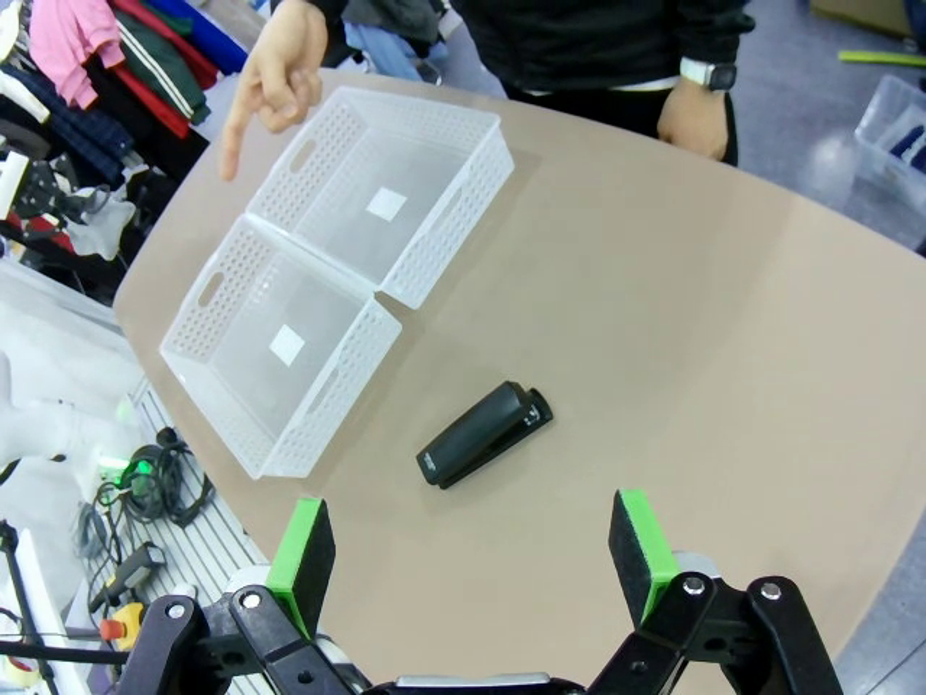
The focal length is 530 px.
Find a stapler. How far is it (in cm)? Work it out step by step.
Location: (483, 436)
Opposite edges: (423, 471), (539, 393)
Span in the image = sqrt((539 - 423)^2 + (471 - 393)^2) = 140 px
Actual span: about 11.9 cm
Depth = focal length * actual span / span in the image = 530 * 11.9 / 140 = 45.0 cm
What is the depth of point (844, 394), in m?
0.339
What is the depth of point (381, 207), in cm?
61.6
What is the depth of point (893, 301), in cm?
33.7
